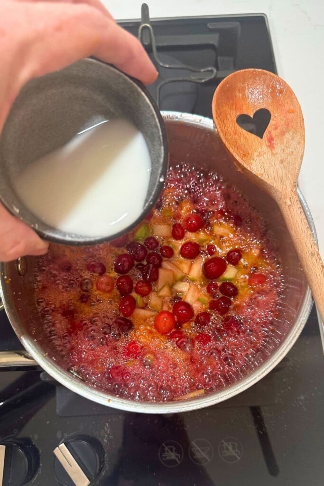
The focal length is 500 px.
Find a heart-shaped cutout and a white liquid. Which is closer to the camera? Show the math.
Heart-shaped cutout: at (255, 122), depth: about 36.0 cm
White liquid: at (90, 181), depth: about 28.4 cm
Depths: 28.4 < 36.0
Closer: white liquid
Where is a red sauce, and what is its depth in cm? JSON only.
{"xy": [174, 311], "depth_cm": 34.2}
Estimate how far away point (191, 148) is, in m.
0.358
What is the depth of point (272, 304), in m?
0.342
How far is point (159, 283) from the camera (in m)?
0.354
